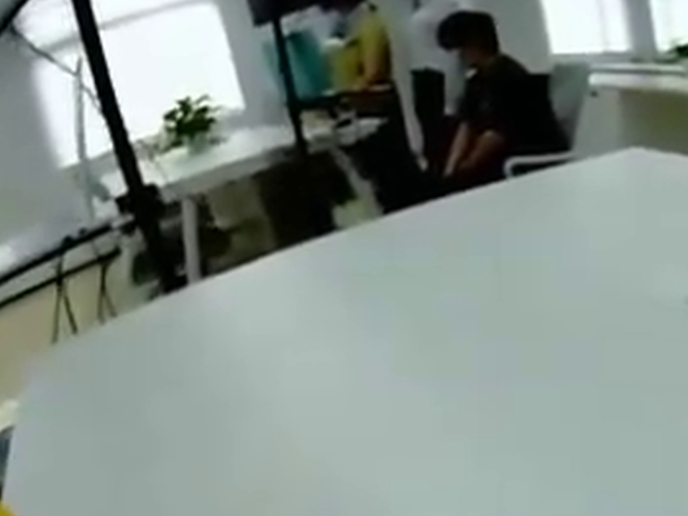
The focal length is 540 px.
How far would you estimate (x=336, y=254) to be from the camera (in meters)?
0.70

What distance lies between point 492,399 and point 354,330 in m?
0.17

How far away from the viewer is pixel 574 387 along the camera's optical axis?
34.2 centimetres

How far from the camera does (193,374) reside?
1.556 feet

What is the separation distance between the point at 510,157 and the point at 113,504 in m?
1.86

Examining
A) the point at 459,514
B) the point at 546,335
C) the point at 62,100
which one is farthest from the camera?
the point at 62,100

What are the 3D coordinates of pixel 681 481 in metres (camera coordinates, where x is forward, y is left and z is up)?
(0.239, -0.189, -0.115)

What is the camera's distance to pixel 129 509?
1.030 ft

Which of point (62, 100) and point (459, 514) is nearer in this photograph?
point (459, 514)

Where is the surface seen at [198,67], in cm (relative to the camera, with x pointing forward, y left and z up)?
(374.3, 105.3, 143.7)

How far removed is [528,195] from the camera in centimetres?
78.6

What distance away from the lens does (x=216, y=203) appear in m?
2.83

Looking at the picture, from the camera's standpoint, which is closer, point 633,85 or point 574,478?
point 574,478

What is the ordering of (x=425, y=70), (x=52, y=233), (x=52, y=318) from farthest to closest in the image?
(x=52, y=318) → (x=425, y=70) → (x=52, y=233)

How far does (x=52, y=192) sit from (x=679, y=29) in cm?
607.6

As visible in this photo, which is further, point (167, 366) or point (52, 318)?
point (52, 318)

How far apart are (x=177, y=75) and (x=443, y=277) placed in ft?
12.04

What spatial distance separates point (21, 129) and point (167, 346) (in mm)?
3660

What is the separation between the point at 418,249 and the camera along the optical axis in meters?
0.66

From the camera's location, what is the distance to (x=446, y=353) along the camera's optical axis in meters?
0.42

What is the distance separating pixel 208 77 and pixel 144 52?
1.705ft

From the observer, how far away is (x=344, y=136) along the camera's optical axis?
2.09 metres

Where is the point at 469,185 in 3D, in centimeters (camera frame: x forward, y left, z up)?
(201.9, -47.1, 28.6)
